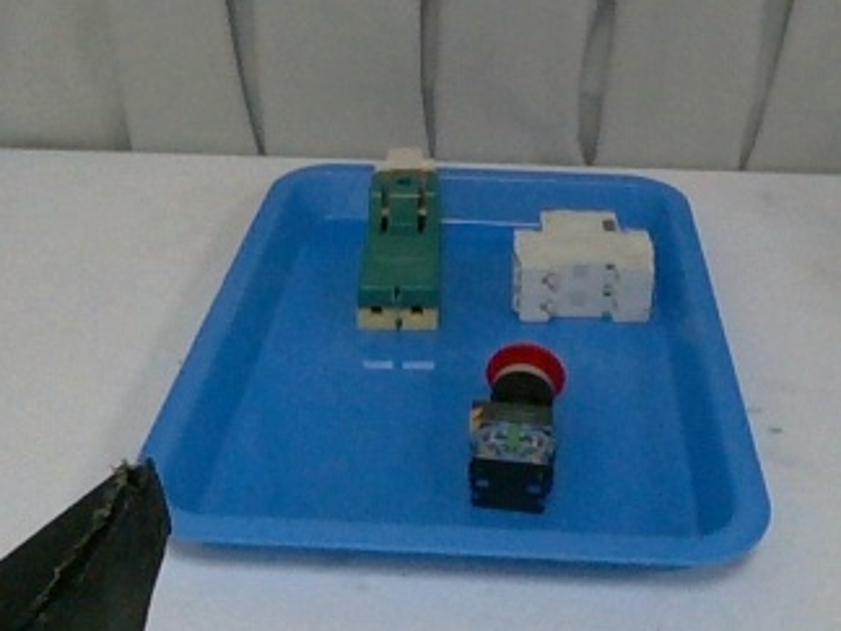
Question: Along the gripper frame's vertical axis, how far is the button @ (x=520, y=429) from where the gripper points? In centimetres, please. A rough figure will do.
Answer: 22 centimetres down.

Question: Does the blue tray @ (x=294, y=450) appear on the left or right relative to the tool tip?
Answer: Left.

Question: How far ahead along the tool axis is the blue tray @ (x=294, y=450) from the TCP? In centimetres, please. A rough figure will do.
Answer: 30 centimetres.

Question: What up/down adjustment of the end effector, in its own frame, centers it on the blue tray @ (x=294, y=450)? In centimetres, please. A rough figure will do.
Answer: 25 centimetres down.

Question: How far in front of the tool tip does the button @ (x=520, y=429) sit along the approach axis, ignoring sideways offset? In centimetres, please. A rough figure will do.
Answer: 28 centimetres.

